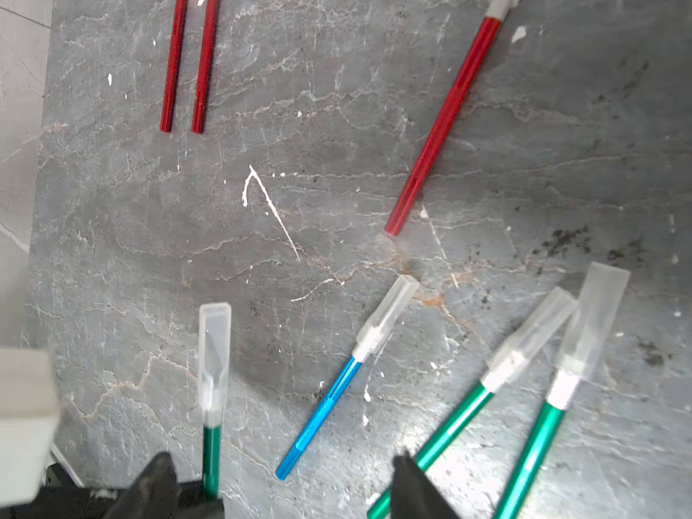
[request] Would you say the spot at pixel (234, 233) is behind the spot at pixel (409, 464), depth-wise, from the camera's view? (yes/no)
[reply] Yes
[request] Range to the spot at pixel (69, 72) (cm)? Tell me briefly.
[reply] 35.7 centimetres, roughly.
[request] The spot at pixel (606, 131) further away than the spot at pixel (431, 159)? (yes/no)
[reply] No
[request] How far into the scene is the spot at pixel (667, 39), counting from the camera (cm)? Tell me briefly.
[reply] Approximately 15.2 centimetres.
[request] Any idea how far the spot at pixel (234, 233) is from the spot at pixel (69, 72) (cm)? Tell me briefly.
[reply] About 28.8 centimetres apart.
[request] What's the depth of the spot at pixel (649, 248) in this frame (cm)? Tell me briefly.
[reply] 15.6 centimetres or so.
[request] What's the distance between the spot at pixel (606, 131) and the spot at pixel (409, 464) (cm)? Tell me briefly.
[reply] Best guess: 13.9 centimetres.
